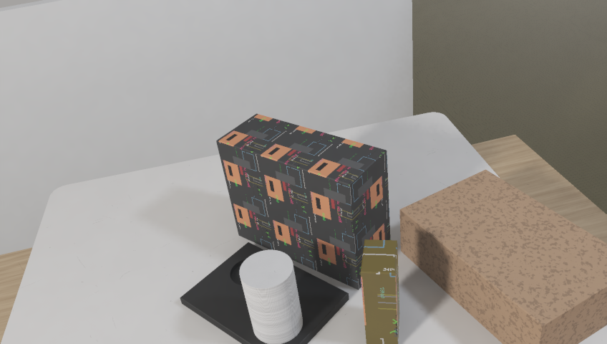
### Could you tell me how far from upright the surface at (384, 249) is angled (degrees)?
90

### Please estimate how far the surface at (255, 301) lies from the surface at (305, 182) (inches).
4.1

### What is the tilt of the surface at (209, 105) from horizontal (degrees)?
90

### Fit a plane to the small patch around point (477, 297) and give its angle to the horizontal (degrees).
90

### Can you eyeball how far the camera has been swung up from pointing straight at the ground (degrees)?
56

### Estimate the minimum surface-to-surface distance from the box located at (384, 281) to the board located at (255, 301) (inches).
0.9

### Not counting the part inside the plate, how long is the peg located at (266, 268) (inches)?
2.5

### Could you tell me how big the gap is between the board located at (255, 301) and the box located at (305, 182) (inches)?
0.3

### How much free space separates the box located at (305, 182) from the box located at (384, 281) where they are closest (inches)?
1.0

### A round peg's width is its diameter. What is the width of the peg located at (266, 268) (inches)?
1.6

